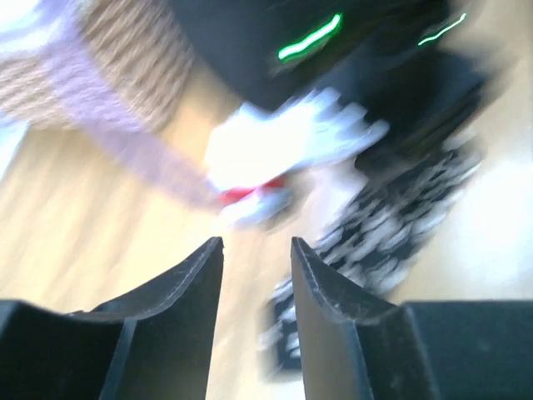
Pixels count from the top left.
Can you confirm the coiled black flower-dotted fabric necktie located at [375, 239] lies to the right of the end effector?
yes
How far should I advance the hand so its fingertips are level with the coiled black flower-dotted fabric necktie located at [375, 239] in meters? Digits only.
0.067
